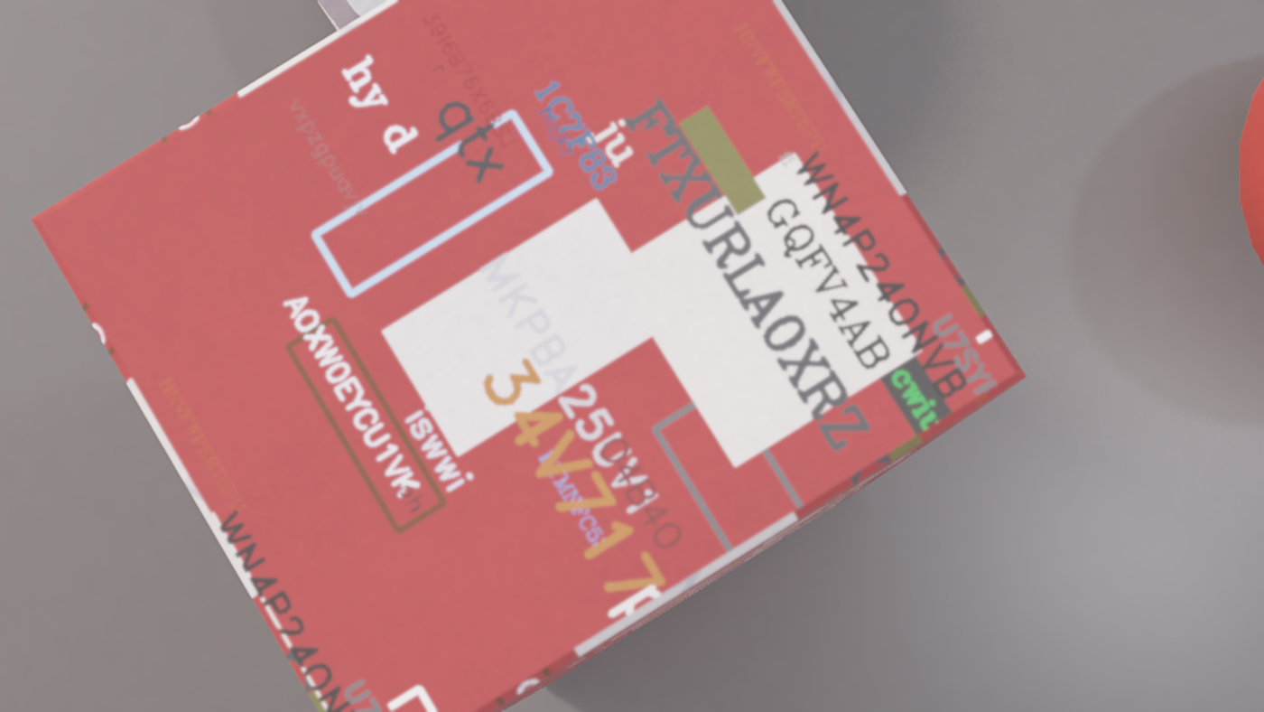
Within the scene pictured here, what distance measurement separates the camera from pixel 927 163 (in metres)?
0.370

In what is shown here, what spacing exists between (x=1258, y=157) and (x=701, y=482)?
7.44 inches

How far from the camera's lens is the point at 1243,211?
0.344 m

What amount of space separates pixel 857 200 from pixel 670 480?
1.23 inches

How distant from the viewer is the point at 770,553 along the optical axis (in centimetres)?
36.3

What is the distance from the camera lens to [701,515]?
17.6 centimetres

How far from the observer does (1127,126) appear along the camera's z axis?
1.213ft

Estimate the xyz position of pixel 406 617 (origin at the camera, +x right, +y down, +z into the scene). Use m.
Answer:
(-0.021, 0.024, 0.176)

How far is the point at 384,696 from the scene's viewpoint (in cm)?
17.6

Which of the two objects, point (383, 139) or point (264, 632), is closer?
point (383, 139)

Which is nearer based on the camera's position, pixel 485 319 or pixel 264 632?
pixel 485 319

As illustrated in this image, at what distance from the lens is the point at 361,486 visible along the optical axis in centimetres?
17.8

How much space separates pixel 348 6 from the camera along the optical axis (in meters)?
0.343

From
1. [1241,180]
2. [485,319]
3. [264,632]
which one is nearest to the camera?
[485,319]

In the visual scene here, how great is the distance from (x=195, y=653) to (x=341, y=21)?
122 millimetres

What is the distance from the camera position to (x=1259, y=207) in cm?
33.1

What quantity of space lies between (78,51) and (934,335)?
0.251 metres

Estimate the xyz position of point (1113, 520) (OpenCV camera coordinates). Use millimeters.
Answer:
(90, 31, 361)

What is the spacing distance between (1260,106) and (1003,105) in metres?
0.054

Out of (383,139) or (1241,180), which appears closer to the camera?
(383,139)

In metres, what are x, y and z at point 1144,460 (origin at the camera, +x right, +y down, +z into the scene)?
(0.096, 0.020, 0.362)

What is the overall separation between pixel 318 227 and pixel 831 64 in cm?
20.9

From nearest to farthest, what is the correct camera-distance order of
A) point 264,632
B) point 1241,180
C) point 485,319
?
1. point 485,319
2. point 1241,180
3. point 264,632
